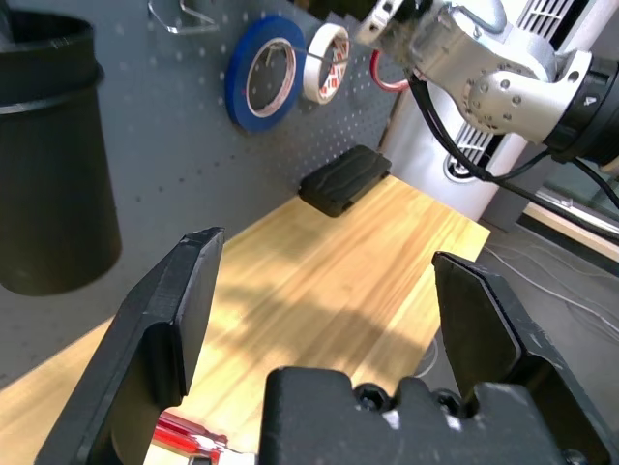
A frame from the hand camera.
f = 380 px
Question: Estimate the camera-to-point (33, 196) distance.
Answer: 16.1 centimetres.

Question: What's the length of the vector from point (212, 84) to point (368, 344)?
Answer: 32.4 centimetres.

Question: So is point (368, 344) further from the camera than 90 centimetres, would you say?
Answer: No.

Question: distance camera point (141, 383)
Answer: 7.5 centimetres.

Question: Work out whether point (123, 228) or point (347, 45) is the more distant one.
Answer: Point (347, 45).

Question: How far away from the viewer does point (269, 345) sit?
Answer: 42.0 centimetres.

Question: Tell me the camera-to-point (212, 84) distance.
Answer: 35.0 centimetres.

